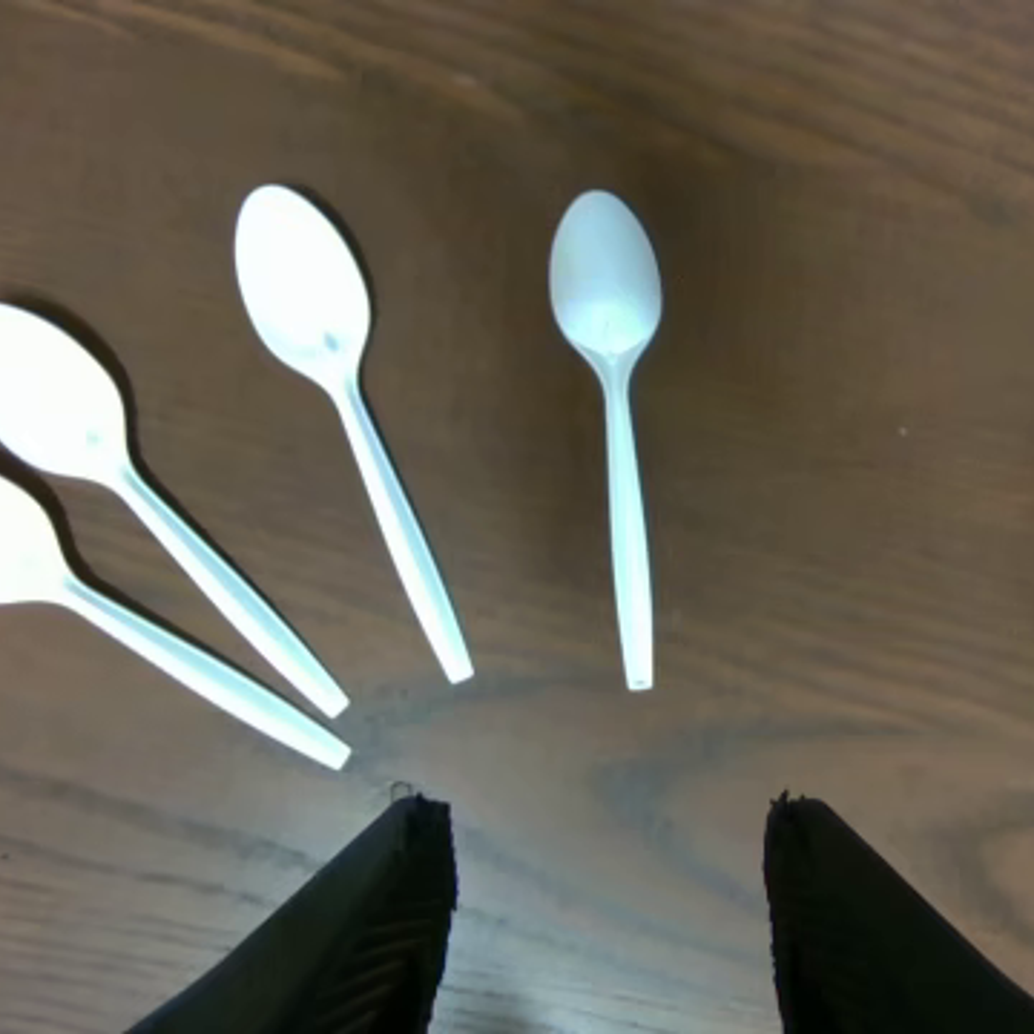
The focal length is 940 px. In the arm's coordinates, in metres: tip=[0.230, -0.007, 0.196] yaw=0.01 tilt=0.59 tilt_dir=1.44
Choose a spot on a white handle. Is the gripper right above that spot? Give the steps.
White handle: pixel (225, 687)
Where the gripper would land: (532, 702)
Offset right in the image ≈ -0.096 m
Offset up in the image ≈ 0.003 m
Image right, in the arm's axes = (cos(yaw), sin(yaw)) = (cos(0.01), sin(0.01)) = (1.000, 0.010)
Image up, in the arm's axes = (-sin(yaw), cos(yaw)) = (-0.010, 1.000)
Move = offset right × image right + offset up × image up = -0.096 × (1.000, 0.010) + 0.003 × (-0.010, 1.000) = (-0.096, 0.002) m
Goal = tip + move = (0.230, -0.007) + (-0.096, 0.002) = (0.134, -0.005) m
Length of the move = √((-0.096)² + 0.002²) = 0.096 m
Lined up (within 0.02 m)? 0.096 ≥ 0.02, so no
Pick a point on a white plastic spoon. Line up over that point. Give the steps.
White plastic spoon: pixel (38, 389)
Where the gripper would land: (532, 702)
Offset right in the image ≈ -0.158 m
Offset up in the image ≈ 0.096 m
Image right, in the arm's axes = (cos(yaw), sin(yaw)) = (cos(0.01), sin(0.01)) = (1.000, 0.010)
Image up, in the arm's axes = (-sin(yaw), cos(yaw)) = (-0.010, 1.000)
Move = offset right × image right + offset up × image up = -0.158 × (1.000, 0.010) + 0.096 × (-0.010, 1.000) = (-0.159, 0.094) m
Goal = tip + move = (0.230, -0.007) + (-0.159, 0.094) = (0.071, 0.087) m
Length of the move = √((-0.159)² + 0.094²) = 0.185 m
Lined up to begin with (within 0.02 m)? 0.185 ≥ 0.02, so no
